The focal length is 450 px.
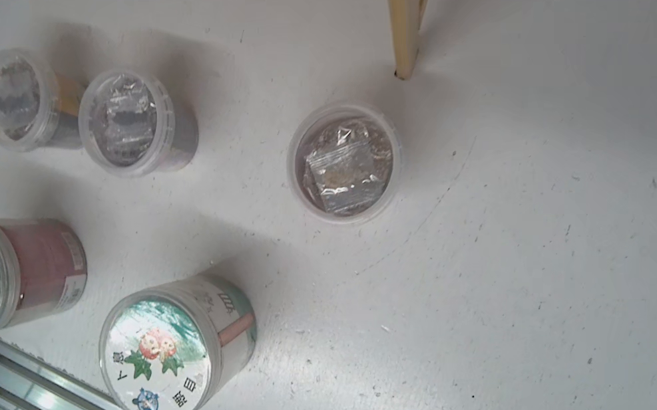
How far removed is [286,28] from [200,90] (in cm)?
7.8

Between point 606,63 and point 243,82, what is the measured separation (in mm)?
232

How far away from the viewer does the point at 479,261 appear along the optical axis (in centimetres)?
31.6

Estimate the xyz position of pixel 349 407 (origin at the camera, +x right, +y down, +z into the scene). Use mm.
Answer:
(15, 142, 326)

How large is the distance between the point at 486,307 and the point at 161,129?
243 millimetres

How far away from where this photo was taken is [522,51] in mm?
317

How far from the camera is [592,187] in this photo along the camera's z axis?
309 millimetres

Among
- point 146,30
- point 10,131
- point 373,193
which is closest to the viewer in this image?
point 373,193

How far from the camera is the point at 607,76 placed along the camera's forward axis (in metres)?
0.309

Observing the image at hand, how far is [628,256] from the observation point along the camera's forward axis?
30.5cm

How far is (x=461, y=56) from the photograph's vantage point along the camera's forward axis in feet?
1.053

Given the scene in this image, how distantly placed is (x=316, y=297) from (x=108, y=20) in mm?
272

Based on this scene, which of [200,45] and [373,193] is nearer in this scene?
[373,193]

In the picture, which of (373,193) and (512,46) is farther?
(512,46)

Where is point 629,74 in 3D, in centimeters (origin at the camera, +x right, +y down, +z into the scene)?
(17.6, -7.1, 30.8)

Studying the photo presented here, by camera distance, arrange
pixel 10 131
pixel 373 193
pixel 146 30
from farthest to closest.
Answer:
1. pixel 146 30
2. pixel 10 131
3. pixel 373 193

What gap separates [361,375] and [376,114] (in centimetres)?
17.5

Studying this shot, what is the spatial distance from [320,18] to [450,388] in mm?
260

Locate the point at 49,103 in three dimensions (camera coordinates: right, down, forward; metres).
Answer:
(-0.200, -0.068, 0.300)

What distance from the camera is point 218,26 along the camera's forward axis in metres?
0.346

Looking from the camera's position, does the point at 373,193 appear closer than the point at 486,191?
Yes

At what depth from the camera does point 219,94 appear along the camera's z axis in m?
0.345

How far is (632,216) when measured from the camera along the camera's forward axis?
0.305 m
